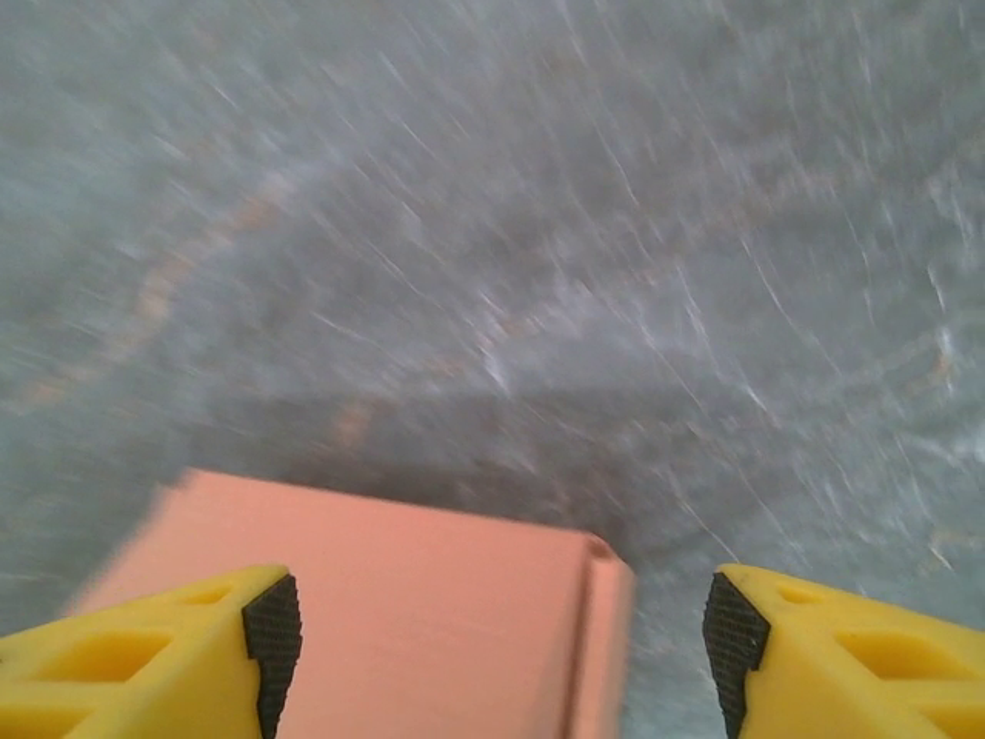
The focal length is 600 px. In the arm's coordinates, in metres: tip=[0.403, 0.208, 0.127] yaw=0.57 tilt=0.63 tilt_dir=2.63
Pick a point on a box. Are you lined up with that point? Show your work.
Box: pixel (456, 624)
Spot straight below the gripper: (609, 501)
Gap right in the picture ≈ -0.030 m
Gap up in the picture ≈ -0.024 m
Picture right, in the arm's axes = (cos(yaw), sin(yaw)) = (cos(0.57), sin(0.57)) = (0.842, 0.540)
Picture up, in the arm's axes = (-sin(yaw), cos(yaw)) = (-0.540, 0.842)
Move = gap right × picture right + gap up × picture up = -0.030 × (0.842, 0.540) + (-0.024) × (-0.540, 0.842) = (-0.012, -0.036) m
Target = tip + move = (0.403, 0.208) + (-0.012, -0.036) = (0.391, 0.172) m
Distance to move = √((-0.012)² + (-0.036)²) = 0.038 m
Lined up (within 0.02 m)? 0.038 ≥ 0.02, so no
